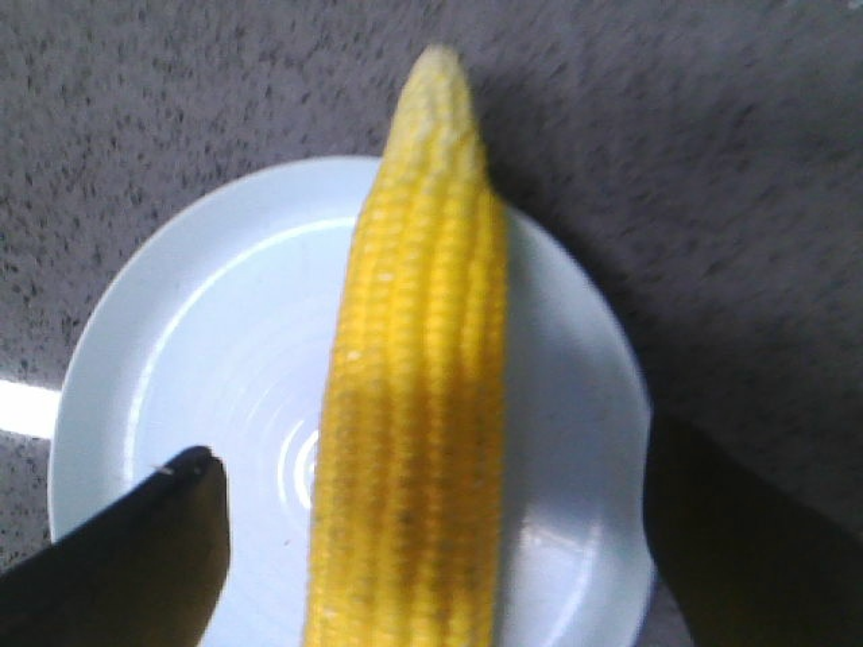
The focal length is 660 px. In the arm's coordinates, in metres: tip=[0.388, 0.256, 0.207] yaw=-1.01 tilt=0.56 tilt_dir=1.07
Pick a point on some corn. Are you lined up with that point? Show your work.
Corn: pixel (406, 512)
Going straight down, the gripper lands at: (492, 464)
Gap right in the image ≈ -0.017 m
Gap up in the image ≈ -0.010 m
Image right, in the arm's axes = (cos(yaw), sin(yaw)) = (cos(-1.01), sin(-1.01)) = (0.532, -0.847)
Image up, in the arm's axes = (-sin(yaw), cos(yaw)) = (0.847, 0.532)
Move = gap right · image right + gap up · image up = -0.017 · (0.532, -0.847) + (-0.010) · (0.847, 0.532) = (-0.018, 0.009) m
Target = tip + move = (0.388, 0.256) + (-0.018, 0.009) = (0.370, 0.265) m
Distance to move = √((-0.018)² + 0.009²) = 0.02012 m
Lined up (within 0.02 m)? 0.02012 ≥ 0.02, so no
